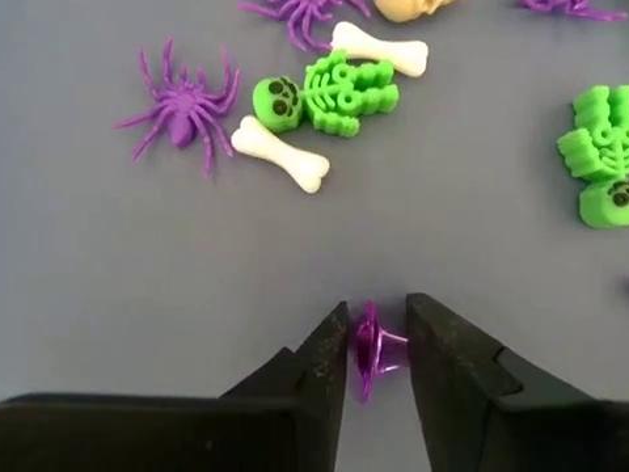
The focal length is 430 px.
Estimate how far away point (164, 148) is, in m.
0.107
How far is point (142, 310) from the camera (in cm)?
10.7
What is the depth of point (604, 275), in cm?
11.0
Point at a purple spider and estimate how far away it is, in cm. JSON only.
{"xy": [188, 109], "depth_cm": 10.4}
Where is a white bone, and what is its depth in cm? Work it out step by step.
Pixel: (256, 142)
Opposite edges: (238, 130), (322, 178)
Apparent span = sqrt((322 - 238)^2 + (178 - 130)^2) = 97 px
True span: about 2.4 cm
Depth = focal length * true span / apparent span = 430 * 2.4 / 97 = 10.6 cm
